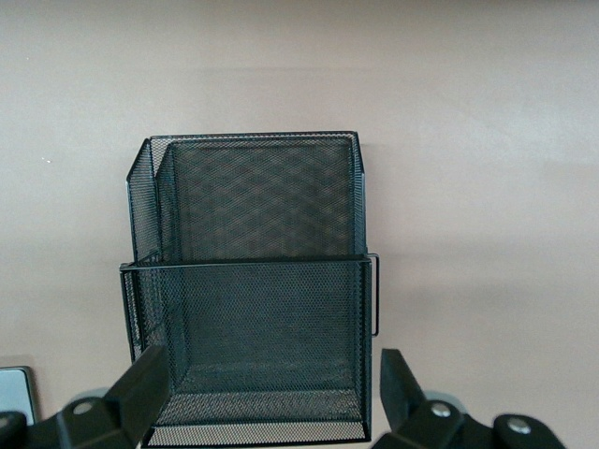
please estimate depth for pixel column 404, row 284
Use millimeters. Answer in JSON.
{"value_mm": 516}
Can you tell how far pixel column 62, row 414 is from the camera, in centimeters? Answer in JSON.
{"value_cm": 10.4}
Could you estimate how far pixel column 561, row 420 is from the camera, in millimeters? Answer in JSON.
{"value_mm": 546}
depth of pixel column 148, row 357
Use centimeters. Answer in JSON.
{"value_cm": 13.6}
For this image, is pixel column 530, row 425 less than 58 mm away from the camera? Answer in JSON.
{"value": false}
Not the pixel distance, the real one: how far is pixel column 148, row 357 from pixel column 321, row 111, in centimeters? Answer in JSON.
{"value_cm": 41.0}
